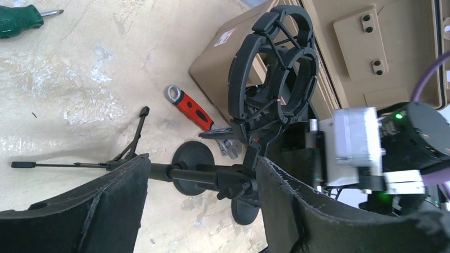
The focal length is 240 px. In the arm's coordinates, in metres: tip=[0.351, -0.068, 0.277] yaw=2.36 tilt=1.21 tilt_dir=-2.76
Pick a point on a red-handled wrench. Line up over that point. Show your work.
Red-handled wrench: pixel (188, 107)
Where the gripper would land: (67, 163)
Offset right in the picture ≈ 0.202 m
Offset up in the picture ≈ 0.113 m
Picture right, in the arm's axes = (cos(yaw), sin(yaw)) = (cos(2.36), sin(2.36)) = (-0.710, 0.704)
Picture up, in the arm's axes = (-sin(yaw), cos(yaw)) = (-0.704, -0.710)
Move = offset right · picture right + offset up · picture up = 0.202 · (-0.710, 0.704) + 0.113 · (-0.704, -0.710) = (-0.223, 0.062) m
Goal = tip + move = (0.351, -0.068) + (-0.223, 0.062) = (0.128, -0.006) m
Distance to move = √((-0.223)² + 0.062²) = 0.231 m
Lined up already (within 0.02 m)? 0.231 ≥ 0.02, so no
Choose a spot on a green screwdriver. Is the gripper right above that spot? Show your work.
Green screwdriver: pixel (2, 20)
Where the gripper would land: (67, 163)
Offset right in the picture ≈ -0.091 m
Offset up in the picture ≈ 0.154 m
Picture right, in the arm's axes = (cos(yaw), sin(yaw)) = (cos(2.36), sin(2.36)) = (-0.710, 0.704)
Picture up, in the arm's axes = (-sin(yaw), cos(yaw)) = (-0.704, -0.710)
Move = offset right · picture right + offset up · picture up = -0.091 · (-0.710, 0.704) + 0.154 · (-0.704, -0.710) = (-0.044, -0.173) m
Goal = tip + move = (0.351, -0.068) + (-0.044, -0.173) = (0.307, -0.241) m
Distance to move = √((-0.044)² + (-0.173)²) = 0.179 m
Lined up (within 0.02 m)? 0.179 ≥ 0.02, so no
